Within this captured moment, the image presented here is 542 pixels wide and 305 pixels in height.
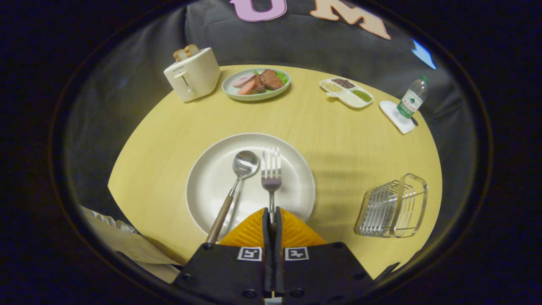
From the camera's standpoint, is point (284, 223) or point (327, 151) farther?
point (327, 151)

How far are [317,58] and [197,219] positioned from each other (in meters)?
0.751

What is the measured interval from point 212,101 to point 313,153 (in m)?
0.338

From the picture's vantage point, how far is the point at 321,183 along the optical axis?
23.8 cm

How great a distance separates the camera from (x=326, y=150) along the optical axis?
0.269m

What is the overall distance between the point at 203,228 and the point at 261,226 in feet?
0.458

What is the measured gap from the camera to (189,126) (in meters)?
0.322

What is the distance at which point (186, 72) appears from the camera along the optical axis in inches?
10.09

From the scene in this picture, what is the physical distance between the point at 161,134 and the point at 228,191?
32.0cm

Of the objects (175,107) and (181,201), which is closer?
(181,201)

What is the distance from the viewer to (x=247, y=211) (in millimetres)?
213

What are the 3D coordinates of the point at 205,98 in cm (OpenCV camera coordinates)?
(-22.5, -22.2, 37.7)

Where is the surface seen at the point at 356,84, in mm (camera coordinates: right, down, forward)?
(338, -346, 412)

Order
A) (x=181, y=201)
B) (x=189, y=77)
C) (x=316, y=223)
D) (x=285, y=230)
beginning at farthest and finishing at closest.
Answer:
(x=189, y=77)
(x=181, y=201)
(x=316, y=223)
(x=285, y=230)

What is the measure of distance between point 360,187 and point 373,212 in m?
0.074

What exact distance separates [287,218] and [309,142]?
0.201 meters

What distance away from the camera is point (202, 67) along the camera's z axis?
0.277 m

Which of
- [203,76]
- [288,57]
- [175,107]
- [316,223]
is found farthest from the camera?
[288,57]

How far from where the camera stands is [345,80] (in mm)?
392

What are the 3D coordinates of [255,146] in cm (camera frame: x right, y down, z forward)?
(-3.4, -2.5, 26.3)

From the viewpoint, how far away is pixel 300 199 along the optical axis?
0.697 feet

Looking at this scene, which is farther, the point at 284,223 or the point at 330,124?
the point at 330,124

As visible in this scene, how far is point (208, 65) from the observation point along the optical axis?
1.015ft
